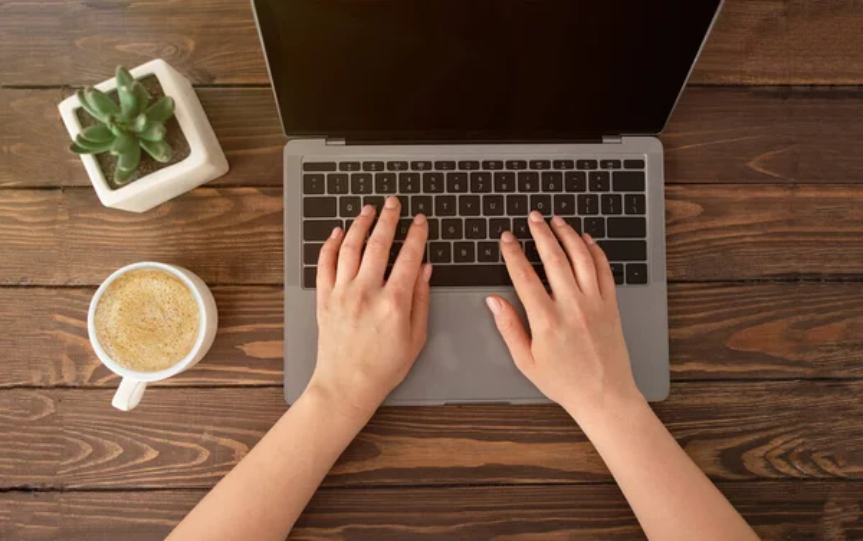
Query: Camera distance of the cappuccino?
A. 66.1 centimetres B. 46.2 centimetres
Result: A
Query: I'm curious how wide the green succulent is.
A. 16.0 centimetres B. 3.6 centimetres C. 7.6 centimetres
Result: C
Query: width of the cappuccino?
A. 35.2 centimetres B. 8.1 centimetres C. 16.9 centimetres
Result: B
